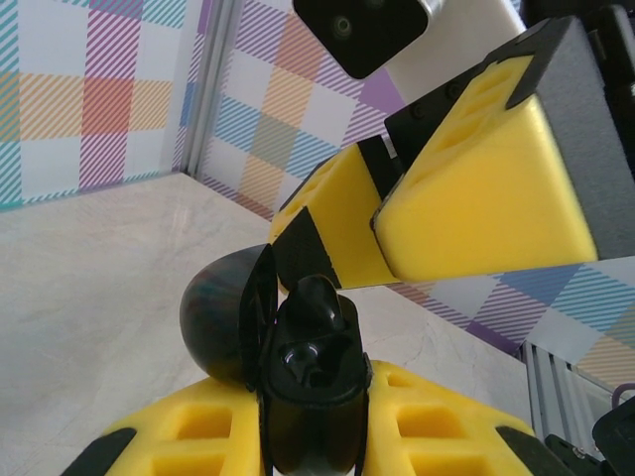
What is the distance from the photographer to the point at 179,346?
41.1 cm

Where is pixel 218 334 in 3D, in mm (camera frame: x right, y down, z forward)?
(-16, 16, 67)

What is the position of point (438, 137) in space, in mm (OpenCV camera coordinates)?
(29, -24, 90)

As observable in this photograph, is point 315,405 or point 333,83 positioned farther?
point 333,83

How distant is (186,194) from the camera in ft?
2.32

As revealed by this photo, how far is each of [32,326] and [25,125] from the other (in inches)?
11.44

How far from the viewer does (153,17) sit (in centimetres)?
60.4

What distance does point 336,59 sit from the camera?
0.15 metres

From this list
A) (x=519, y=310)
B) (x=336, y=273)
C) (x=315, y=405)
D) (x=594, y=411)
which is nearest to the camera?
(x=315, y=405)

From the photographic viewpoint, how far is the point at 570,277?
61.7 centimetres

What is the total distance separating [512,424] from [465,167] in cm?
4.5

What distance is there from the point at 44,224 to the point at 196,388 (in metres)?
0.54

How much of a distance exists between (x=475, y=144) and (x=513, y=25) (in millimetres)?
87

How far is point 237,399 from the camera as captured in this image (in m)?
0.07

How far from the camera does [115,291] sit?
44.8cm

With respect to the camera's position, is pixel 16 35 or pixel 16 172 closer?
pixel 16 35

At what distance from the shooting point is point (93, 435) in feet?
1.01

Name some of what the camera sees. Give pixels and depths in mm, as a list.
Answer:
- black charging case [313, 381]: 76 mm
